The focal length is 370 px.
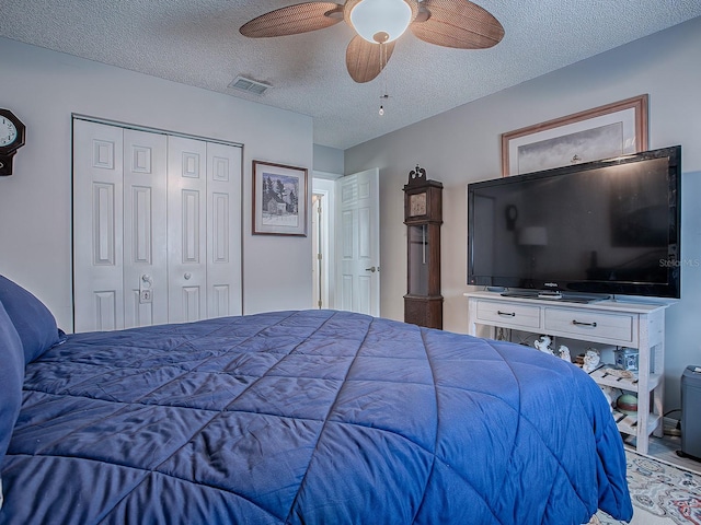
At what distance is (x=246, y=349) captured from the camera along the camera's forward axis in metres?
1.32

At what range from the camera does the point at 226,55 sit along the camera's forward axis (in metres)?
2.64

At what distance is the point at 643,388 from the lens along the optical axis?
6.69 feet

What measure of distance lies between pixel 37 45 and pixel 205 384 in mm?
2908

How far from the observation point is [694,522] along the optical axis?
4.95ft

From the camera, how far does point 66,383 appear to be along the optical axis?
975mm

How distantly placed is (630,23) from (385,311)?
3212 millimetres

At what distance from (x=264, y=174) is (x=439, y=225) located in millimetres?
1776

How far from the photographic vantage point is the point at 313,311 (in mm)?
2145

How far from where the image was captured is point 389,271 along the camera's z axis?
432cm

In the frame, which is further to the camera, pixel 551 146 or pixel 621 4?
pixel 551 146

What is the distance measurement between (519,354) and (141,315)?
2775 millimetres

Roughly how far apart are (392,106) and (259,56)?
4.46ft

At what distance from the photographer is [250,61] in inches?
107

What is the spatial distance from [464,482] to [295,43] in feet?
8.66

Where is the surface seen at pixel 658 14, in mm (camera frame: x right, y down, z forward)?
(1797, -1446, 2166)

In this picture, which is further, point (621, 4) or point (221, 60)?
point (221, 60)

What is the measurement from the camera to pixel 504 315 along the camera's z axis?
274 centimetres

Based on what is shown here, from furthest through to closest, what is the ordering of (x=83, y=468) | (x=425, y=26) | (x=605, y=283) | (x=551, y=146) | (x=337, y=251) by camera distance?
(x=337, y=251) > (x=551, y=146) > (x=605, y=283) > (x=425, y=26) > (x=83, y=468)

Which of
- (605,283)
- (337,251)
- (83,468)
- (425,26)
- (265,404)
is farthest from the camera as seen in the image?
(337,251)

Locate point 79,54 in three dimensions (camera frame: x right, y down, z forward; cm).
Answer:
(-190, -146, 261)

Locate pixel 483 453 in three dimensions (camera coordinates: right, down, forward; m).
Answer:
(0.28, 0.41, 0.79)

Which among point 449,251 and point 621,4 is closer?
point 621,4
